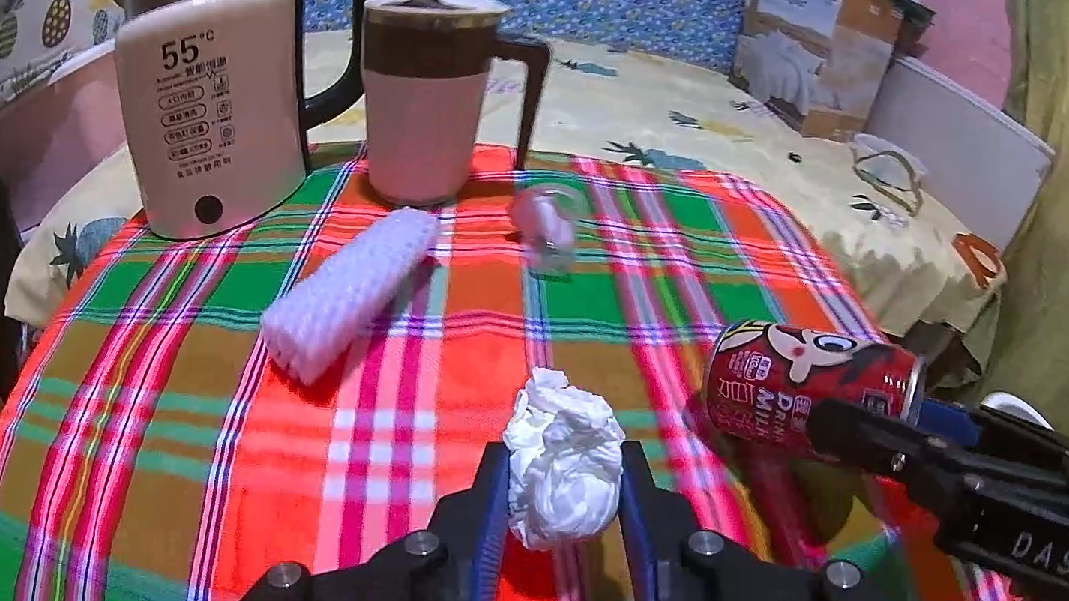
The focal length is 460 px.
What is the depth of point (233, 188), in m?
0.23
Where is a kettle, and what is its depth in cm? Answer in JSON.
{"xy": [212, 111], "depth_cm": 18.6}
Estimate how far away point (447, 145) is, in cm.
26.6
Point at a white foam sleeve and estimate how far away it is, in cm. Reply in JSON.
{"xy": [347, 291], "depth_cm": 17.3}
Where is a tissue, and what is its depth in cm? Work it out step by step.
Location: (564, 463)
Edge pixels: (510, 455), (622, 467)
Apparent size = sqrt((622 - 510)^2 + (467 - 455)^2) = 113 px
Physical size ≈ 2.7 cm
Depth = focal length * physical size / apparent size = 460 * 2.7 / 113 = 11.0 cm
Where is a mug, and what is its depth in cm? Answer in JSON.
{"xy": [429, 96], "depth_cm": 23.3}
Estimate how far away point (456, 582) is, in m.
0.07
